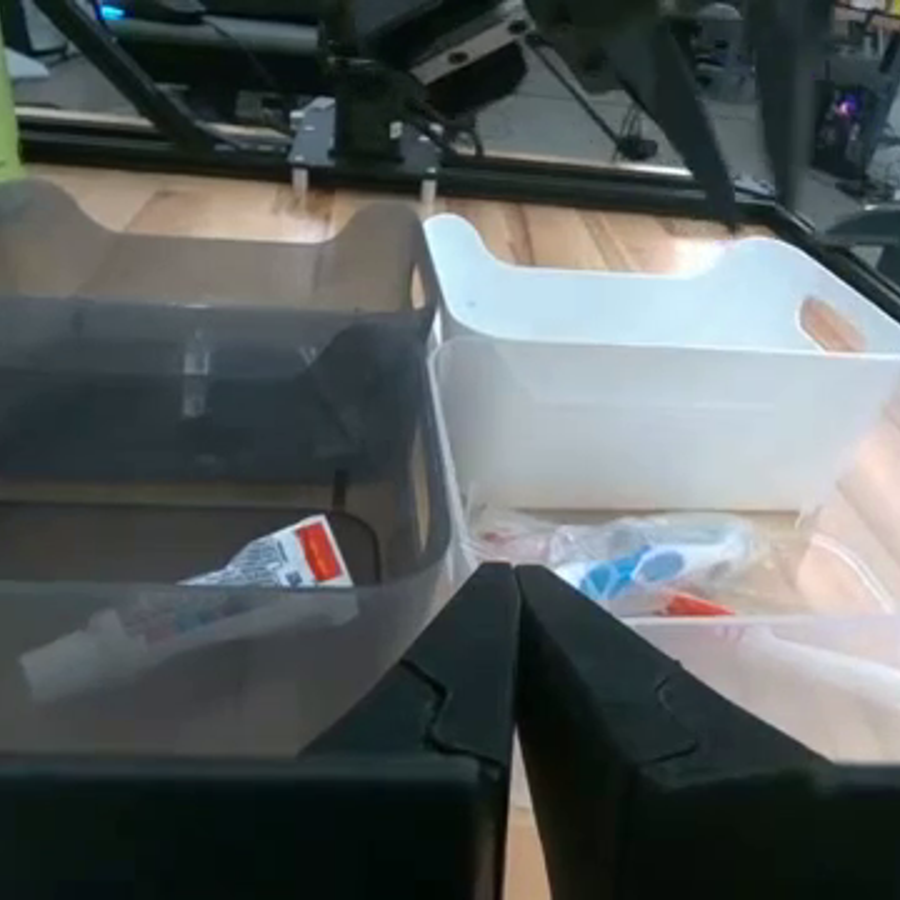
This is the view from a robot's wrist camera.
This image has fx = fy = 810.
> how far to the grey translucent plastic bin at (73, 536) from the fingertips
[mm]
244
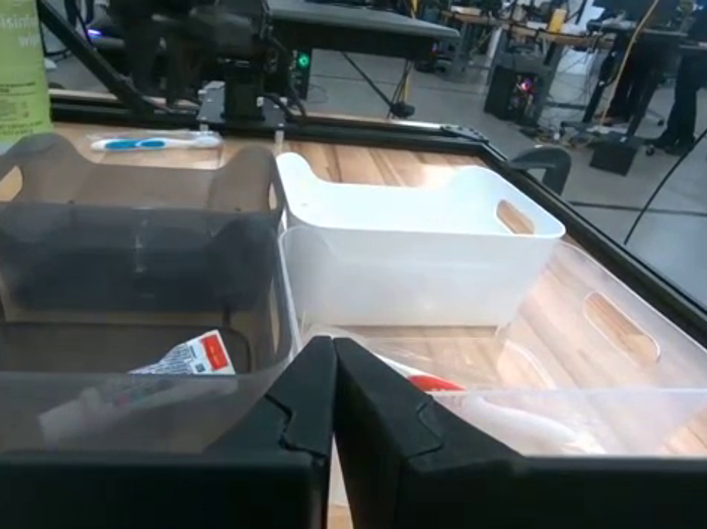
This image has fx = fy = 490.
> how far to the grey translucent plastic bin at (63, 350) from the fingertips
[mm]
247
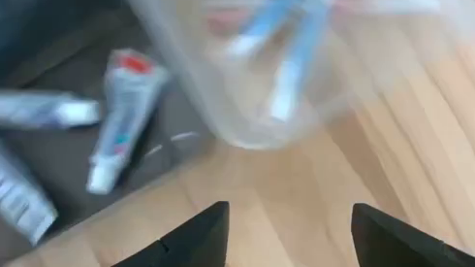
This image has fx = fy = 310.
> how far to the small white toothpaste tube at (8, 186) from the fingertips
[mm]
239
